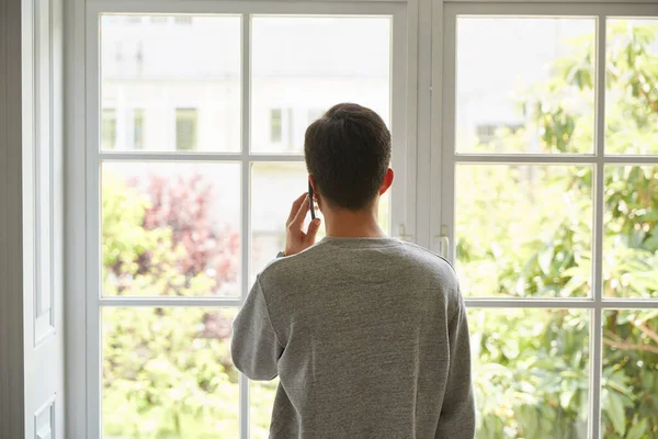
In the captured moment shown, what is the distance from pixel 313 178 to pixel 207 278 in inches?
33.3

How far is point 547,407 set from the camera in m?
2.10

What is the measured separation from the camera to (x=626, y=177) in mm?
2068

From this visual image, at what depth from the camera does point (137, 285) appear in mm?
2066

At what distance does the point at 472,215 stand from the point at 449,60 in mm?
423

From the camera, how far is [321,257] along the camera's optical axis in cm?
126

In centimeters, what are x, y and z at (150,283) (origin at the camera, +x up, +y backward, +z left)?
(-17, -206, 49)

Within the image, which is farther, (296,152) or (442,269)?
(296,152)

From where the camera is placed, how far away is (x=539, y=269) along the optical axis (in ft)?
6.81

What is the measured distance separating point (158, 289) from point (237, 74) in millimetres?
622

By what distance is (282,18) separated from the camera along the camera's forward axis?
2.04 meters

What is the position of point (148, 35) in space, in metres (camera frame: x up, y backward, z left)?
(0.49, -2.04, 0.49)

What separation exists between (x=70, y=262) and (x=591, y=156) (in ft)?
4.70

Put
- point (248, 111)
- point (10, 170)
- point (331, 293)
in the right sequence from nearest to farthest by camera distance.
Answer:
point (331, 293)
point (10, 170)
point (248, 111)

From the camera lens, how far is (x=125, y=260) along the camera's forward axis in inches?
81.4

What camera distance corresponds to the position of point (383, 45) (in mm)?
2055

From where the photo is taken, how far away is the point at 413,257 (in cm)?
127

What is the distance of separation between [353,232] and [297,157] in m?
0.78

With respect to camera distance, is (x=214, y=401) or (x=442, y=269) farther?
(x=214, y=401)

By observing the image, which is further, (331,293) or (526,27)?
(526,27)

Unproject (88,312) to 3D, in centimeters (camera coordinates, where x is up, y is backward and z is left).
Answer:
(-25, -205, 65)

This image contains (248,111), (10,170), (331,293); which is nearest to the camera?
(331,293)

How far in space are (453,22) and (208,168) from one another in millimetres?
769
